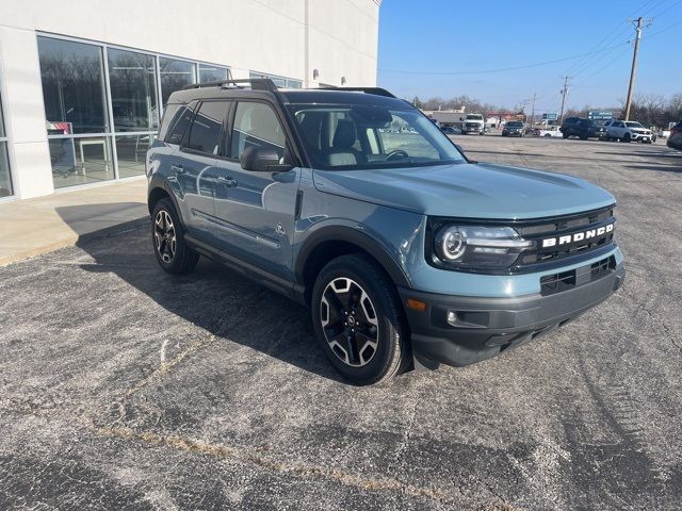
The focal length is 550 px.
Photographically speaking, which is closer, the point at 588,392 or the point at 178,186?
the point at 588,392

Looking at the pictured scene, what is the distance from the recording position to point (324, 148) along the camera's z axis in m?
3.89

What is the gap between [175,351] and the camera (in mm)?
4012

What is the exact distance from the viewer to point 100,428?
3.04 metres

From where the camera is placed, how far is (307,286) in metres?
3.84

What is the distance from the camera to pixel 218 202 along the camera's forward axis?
15.2ft

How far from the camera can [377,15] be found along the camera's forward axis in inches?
1319

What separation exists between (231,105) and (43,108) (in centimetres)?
706

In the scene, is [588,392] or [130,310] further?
[130,310]

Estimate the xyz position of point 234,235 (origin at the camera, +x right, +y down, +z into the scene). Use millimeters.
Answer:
(-871, -162, 4492)

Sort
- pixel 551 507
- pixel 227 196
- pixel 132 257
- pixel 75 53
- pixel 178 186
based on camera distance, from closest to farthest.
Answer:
pixel 551 507, pixel 227 196, pixel 178 186, pixel 132 257, pixel 75 53

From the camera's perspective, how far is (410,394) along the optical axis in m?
3.45

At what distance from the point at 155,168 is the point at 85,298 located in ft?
5.02

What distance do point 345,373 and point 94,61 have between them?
33.7ft

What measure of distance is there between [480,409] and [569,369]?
3.04ft

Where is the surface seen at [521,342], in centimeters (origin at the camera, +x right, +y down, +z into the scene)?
(105, 50, 317)

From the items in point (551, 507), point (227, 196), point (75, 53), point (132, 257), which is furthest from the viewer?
point (75, 53)

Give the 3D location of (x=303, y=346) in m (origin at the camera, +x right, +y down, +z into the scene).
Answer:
(-0.28, 0.69, 4.12)

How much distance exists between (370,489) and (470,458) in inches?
23.1

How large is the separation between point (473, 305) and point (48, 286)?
4492 millimetres

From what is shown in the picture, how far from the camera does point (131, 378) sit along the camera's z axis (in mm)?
3607

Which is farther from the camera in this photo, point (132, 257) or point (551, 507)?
point (132, 257)

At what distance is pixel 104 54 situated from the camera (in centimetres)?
1128
